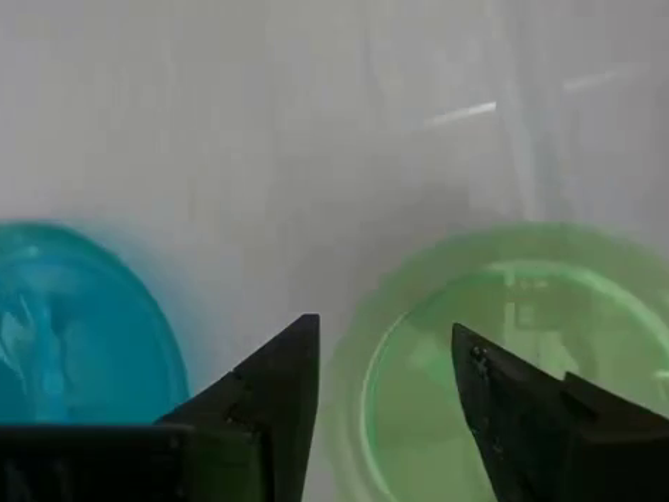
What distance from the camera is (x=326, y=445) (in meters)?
0.204

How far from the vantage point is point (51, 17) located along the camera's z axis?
21.1cm

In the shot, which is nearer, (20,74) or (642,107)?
(642,107)

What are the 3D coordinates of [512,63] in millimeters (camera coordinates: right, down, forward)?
(67, -71, 171)

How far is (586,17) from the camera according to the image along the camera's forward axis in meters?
0.164

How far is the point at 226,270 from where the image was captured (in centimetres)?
20.5

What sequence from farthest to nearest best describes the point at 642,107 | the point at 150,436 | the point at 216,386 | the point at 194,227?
the point at 194,227 > the point at 642,107 > the point at 216,386 > the point at 150,436

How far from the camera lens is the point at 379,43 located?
7.11 inches

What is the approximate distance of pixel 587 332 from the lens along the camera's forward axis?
174 mm

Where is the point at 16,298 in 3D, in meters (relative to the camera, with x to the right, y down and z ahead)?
(-0.161, 0.024, 0.229)

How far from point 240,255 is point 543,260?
12.6cm

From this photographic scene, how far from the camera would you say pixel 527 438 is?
0.229ft

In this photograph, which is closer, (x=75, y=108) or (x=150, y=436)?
(x=150, y=436)

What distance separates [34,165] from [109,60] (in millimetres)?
65

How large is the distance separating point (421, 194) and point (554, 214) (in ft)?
0.167

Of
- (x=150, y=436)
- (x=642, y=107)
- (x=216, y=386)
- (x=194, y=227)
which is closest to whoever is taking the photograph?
(x=150, y=436)

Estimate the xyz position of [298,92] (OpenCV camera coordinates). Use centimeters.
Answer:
(-1.5, -6.6, 19.0)

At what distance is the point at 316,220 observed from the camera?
194 mm

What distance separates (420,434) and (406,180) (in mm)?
106

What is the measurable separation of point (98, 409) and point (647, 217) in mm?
256

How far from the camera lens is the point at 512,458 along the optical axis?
0.248ft

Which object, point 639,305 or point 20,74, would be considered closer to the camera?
point 639,305

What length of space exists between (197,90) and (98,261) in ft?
0.308
